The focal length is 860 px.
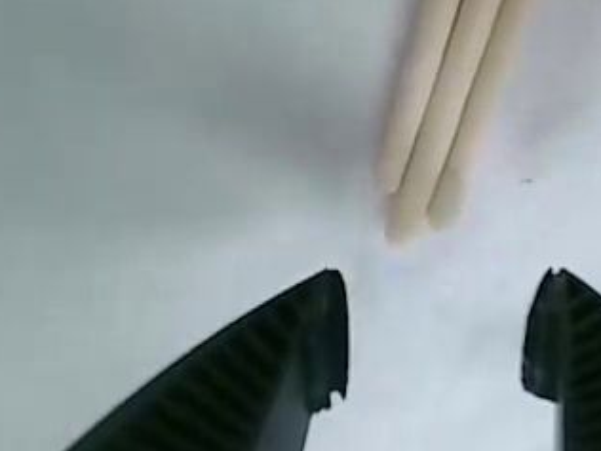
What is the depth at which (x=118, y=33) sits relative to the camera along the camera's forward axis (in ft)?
0.449

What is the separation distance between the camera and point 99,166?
0.482 feet

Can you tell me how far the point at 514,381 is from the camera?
161 mm

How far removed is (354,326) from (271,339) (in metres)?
0.044

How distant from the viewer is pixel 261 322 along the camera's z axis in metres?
0.120

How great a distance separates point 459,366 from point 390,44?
6.3 cm

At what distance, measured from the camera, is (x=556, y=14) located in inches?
5.14

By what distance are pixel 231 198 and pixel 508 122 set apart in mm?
49

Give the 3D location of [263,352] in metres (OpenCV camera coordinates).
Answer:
(-0.005, 0.017, 0.114)

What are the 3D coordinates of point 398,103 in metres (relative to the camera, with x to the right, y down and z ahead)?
(0.016, -0.020, 0.139)

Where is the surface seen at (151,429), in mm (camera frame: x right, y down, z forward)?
(-17, 23, 101)

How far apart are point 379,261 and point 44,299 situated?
0.196ft

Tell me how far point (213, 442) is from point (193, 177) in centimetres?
5.9

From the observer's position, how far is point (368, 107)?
139mm

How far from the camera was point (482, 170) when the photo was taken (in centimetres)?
14.3

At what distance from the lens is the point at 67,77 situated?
0.141 meters

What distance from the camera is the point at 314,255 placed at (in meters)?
0.152

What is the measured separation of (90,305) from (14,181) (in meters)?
0.026
